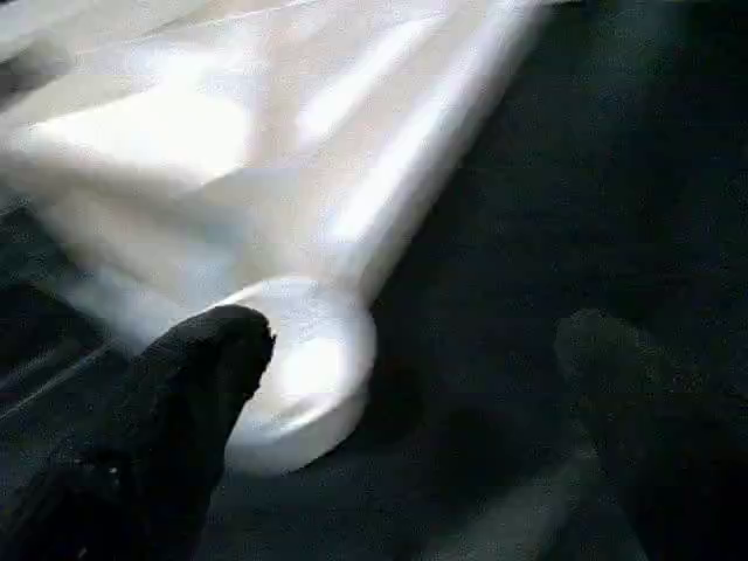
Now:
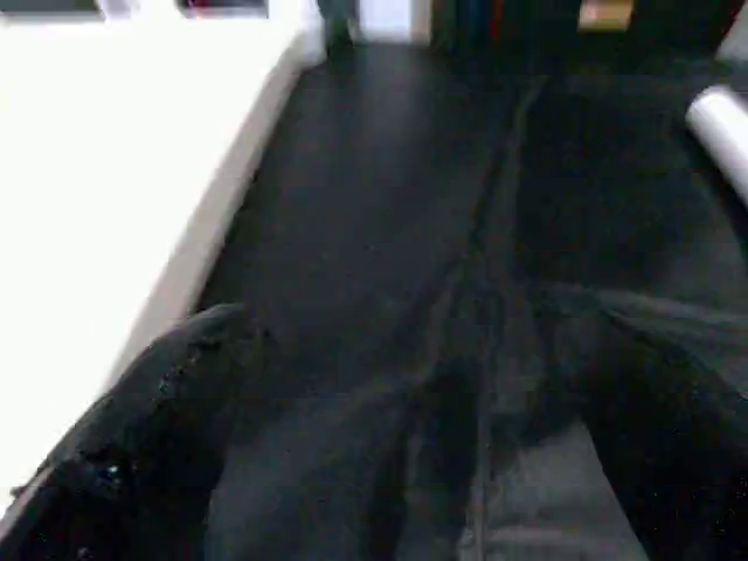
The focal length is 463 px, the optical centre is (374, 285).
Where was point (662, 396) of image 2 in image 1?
on the gripper
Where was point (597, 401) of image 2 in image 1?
on the gripper
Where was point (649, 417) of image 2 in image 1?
on the gripper
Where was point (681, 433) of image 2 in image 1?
on the gripper
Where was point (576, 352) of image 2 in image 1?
on the gripper
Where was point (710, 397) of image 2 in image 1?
on the gripper
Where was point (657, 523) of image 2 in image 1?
on the gripper
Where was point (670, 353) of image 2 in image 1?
on the gripper
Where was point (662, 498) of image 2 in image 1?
on the gripper
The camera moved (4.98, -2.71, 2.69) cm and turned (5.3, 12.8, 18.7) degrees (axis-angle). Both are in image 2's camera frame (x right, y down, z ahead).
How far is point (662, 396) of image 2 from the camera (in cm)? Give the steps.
Match in image 1: it moves with the camera, so can't triangulate
Estimated depth ≈ 7.1 cm
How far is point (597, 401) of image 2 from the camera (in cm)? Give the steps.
Match in image 1: it moves with the camera, so can't triangulate
Estimated depth ≈ 8.4 cm
